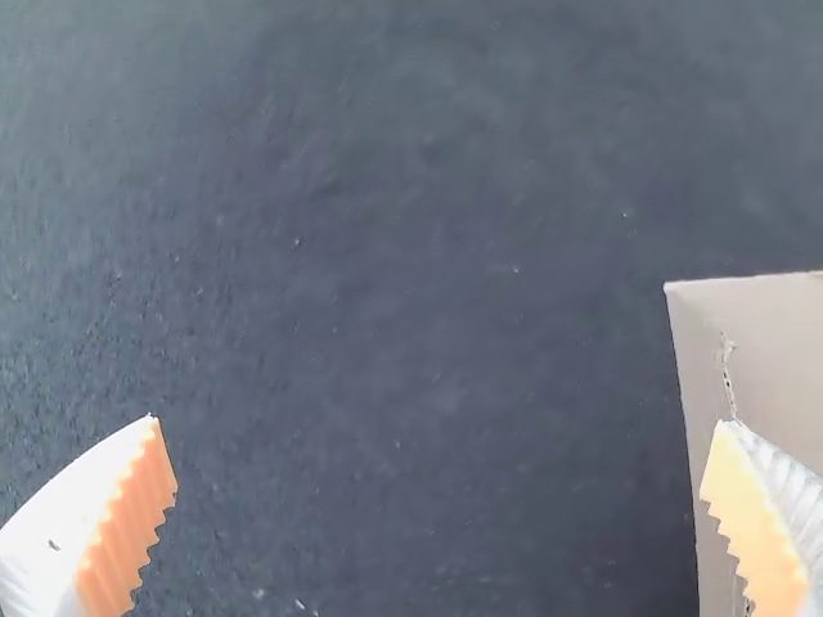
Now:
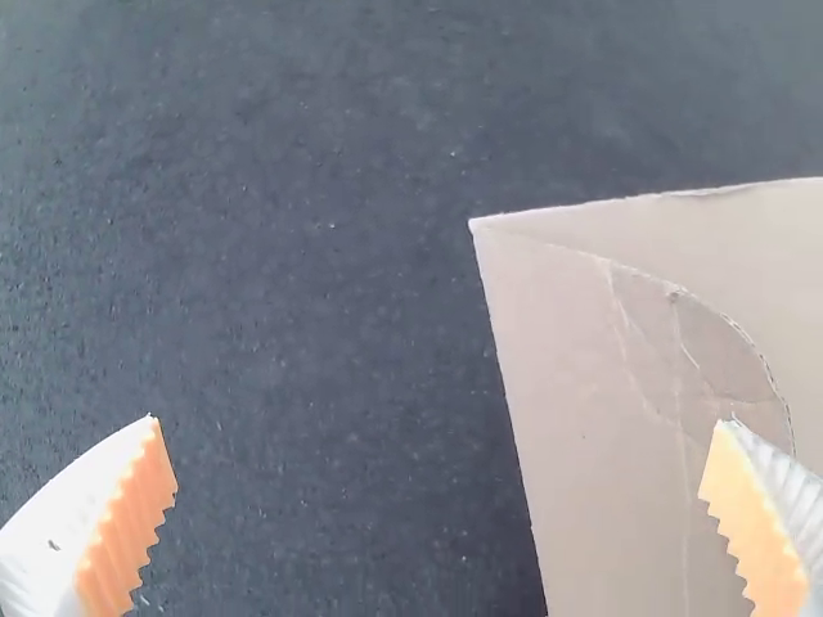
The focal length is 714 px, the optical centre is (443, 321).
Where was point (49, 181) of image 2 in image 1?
[230, 195]
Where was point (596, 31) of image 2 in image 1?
[744, 108]
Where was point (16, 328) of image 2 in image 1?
[191, 331]
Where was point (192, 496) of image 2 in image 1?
[362, 510]
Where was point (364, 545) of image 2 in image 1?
[521, 566]
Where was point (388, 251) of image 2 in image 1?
[564, 299]
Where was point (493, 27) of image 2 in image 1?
[655, 97]
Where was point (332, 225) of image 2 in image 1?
[513, 270]
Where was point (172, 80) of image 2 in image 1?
[358, 114]
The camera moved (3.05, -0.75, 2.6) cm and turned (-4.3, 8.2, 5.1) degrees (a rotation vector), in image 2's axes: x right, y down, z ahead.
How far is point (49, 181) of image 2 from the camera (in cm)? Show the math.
In image 1: (230, 195)
Lens distortion: too large to triangulate
Depth ≈ 28.1 cm
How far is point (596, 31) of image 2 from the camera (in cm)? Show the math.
In image 1: (744, 108)
Lens distortion: too large to triangulate
Depth ≈ 39.3 cm
